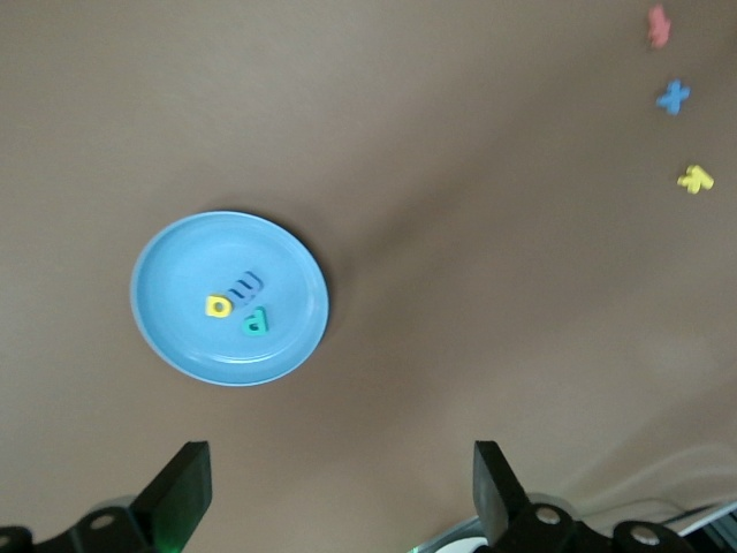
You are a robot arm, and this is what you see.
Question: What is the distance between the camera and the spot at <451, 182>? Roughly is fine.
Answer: Estimated at 0.46 metres.

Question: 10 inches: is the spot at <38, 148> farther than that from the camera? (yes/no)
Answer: yes

